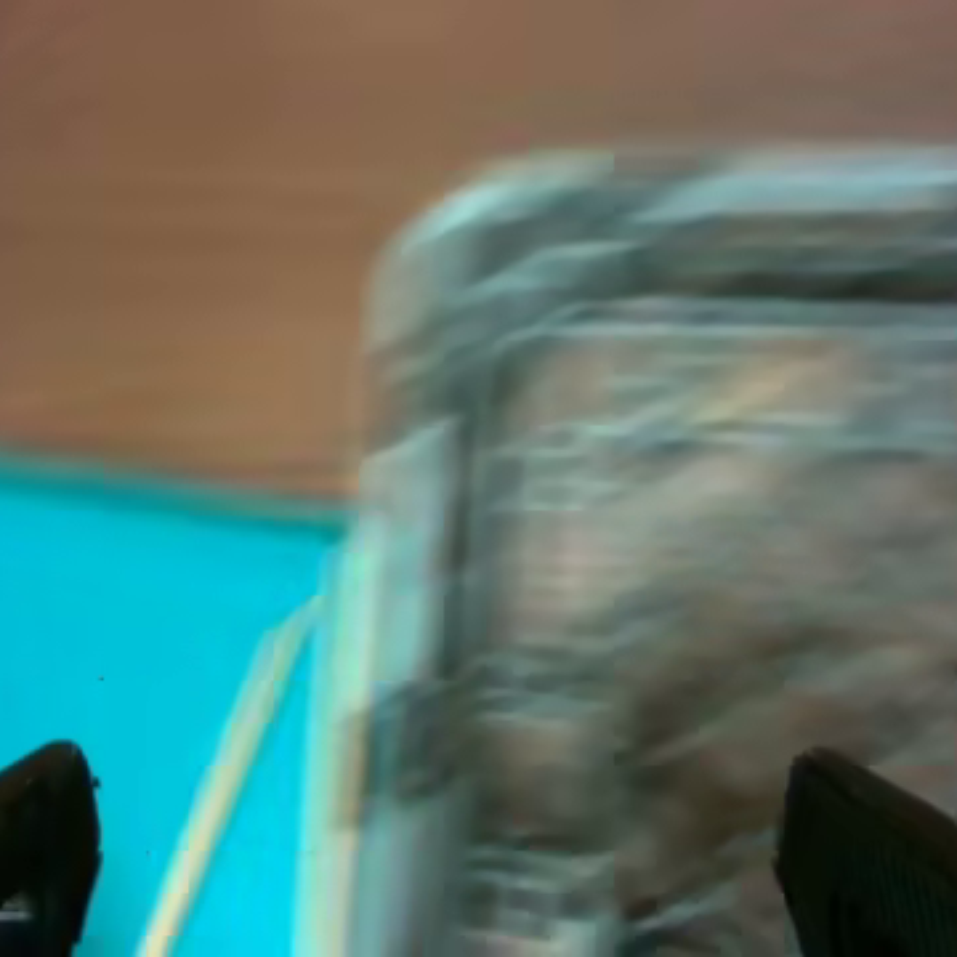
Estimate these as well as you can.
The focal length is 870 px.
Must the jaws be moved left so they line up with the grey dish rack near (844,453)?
no

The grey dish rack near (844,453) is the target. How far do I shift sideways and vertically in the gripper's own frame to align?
right 126 mm, then down 34 mm

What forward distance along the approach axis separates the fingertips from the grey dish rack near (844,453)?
175 mm

